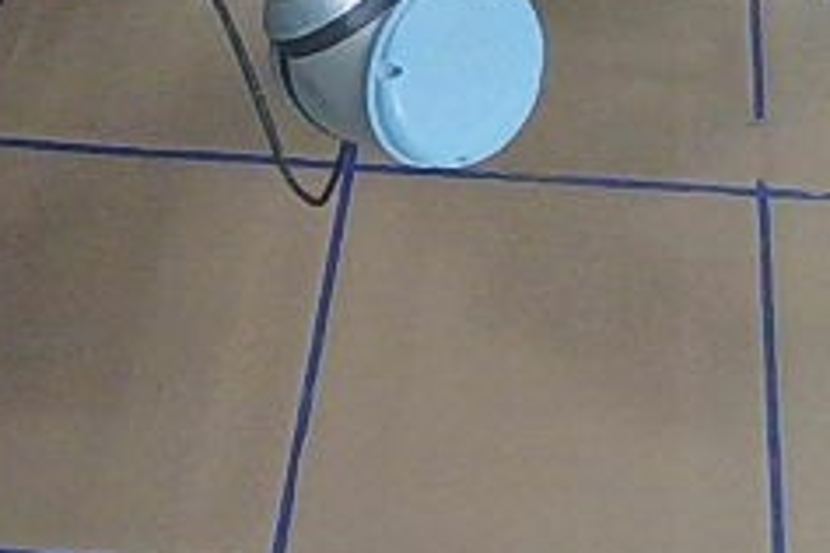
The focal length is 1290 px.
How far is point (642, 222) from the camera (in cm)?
121.8
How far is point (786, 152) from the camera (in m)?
1.268
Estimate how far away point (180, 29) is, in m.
1.359
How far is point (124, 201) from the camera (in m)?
1.233
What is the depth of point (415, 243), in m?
1.203
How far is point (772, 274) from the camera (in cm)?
118.7
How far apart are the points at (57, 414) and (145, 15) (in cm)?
46.7
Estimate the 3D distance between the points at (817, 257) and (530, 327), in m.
0.277
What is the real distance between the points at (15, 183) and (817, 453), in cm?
78.6
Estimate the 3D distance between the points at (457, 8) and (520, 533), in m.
0.498
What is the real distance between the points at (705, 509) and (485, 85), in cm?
48.0
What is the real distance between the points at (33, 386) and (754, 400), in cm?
62.4
